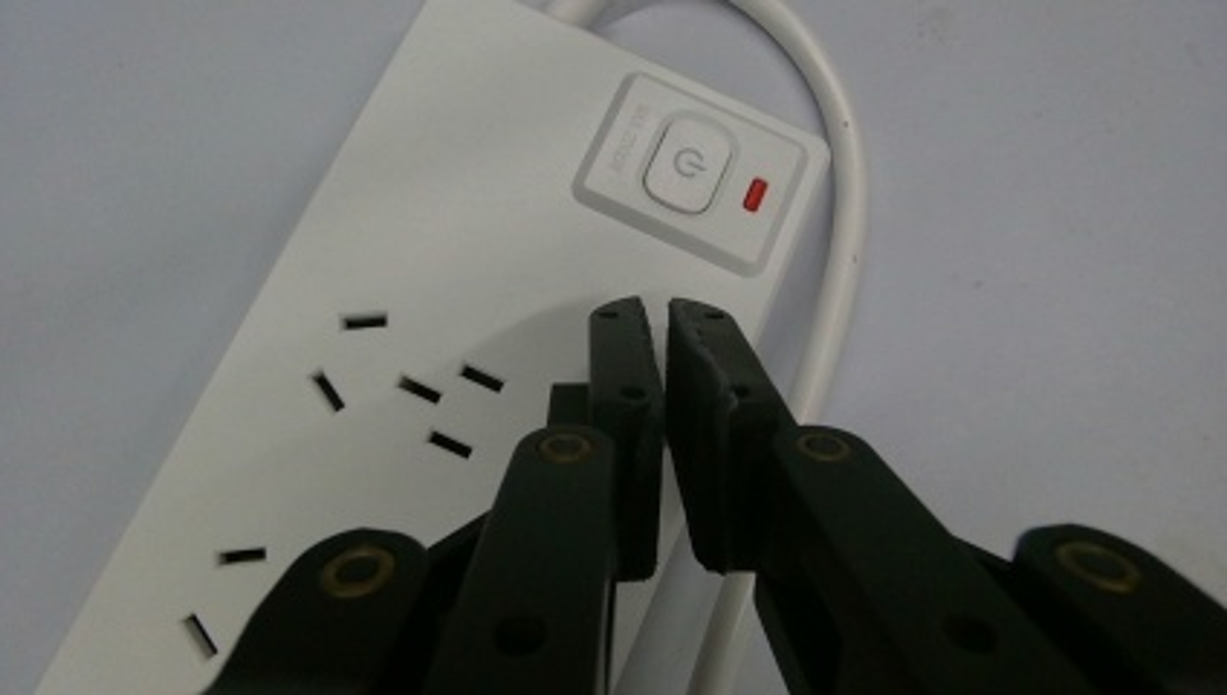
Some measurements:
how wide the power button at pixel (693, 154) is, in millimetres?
13 millimetres
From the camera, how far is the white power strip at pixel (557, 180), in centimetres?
11.6 centimetres
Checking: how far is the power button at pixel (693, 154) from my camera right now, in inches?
4.6 inches
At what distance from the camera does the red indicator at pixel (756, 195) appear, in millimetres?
116 millimetres
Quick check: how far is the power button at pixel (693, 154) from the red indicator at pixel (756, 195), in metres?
0.014 metres
